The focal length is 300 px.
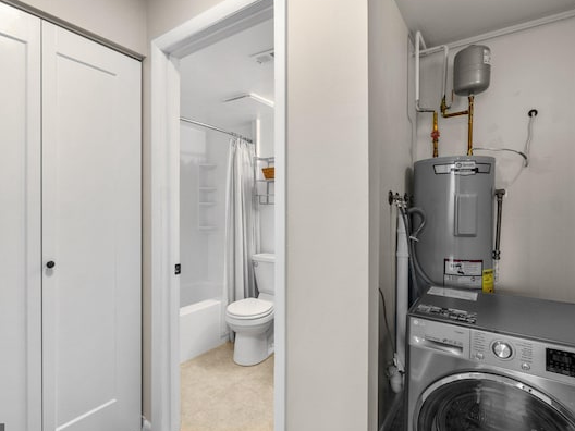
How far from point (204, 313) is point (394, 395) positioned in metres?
1.74

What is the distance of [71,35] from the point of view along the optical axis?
53.8 inches

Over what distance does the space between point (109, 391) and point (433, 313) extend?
1647 mm

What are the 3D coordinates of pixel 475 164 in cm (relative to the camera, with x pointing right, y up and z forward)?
(98, 27, 159)

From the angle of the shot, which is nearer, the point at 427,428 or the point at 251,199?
the point at 427,428

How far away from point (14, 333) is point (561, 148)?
9.50 ft

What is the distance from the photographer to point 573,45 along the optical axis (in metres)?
1.70

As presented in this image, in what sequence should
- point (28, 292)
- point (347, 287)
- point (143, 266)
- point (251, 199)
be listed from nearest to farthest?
point (347, 287)
point (28, 292)
point (143, 266)
point (251, 199)

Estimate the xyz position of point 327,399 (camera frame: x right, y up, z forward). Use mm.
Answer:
(144, -680, 1093)

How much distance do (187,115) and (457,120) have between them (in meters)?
2.56

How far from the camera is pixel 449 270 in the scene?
164 cm

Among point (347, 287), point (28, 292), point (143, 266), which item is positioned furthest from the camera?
point (143, 266)

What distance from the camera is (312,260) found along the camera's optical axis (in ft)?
3.67

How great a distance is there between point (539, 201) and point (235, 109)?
8.54 ft

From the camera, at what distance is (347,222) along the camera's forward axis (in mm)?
1047

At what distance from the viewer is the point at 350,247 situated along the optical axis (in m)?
1.04

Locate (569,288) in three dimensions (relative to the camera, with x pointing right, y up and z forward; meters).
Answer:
(1.58, -0.41, 1.72)

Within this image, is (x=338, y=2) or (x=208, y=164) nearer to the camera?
(x=338, y=2)

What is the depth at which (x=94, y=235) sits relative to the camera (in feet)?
4.79

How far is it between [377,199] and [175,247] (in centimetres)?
113

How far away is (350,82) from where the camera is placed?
1040 mm

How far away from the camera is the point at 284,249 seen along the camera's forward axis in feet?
3.80

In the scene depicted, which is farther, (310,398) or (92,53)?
(92,53)
